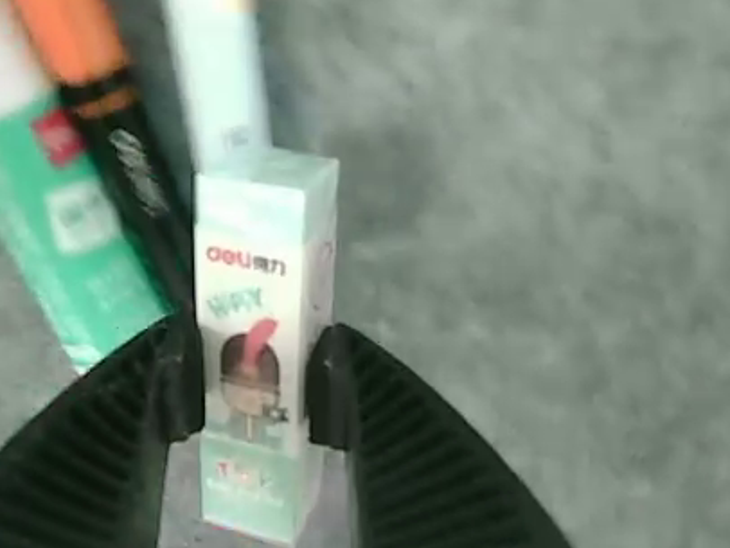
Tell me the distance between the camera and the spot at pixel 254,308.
116 mm
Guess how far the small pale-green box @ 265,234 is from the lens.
111 mm
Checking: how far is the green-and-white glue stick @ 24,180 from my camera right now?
125 mm
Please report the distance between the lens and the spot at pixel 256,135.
123 mm
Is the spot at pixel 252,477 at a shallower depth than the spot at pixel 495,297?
yes
